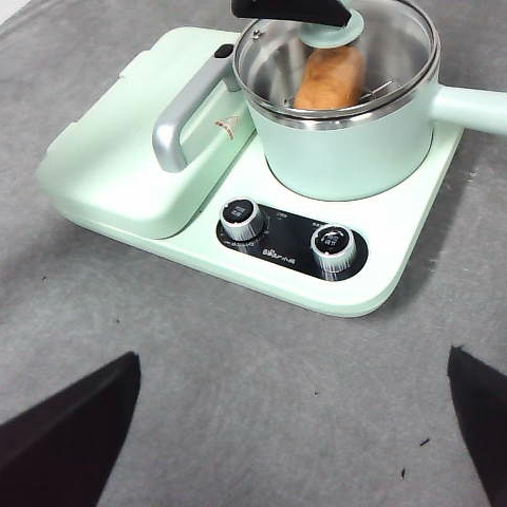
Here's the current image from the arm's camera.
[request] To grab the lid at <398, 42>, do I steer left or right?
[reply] right
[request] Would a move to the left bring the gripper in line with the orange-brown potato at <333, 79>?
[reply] no
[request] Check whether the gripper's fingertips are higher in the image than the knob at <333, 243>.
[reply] no
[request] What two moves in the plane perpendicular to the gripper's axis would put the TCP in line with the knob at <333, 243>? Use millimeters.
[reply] 29 millimeters right / 52 millimeters down
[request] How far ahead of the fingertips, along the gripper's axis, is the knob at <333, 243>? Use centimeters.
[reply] ~23.3 centimeters
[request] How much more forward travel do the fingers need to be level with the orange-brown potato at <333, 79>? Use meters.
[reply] ~0.288 meters
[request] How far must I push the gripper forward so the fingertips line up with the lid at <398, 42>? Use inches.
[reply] ~12.4 inches
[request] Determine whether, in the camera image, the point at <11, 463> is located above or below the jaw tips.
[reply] below
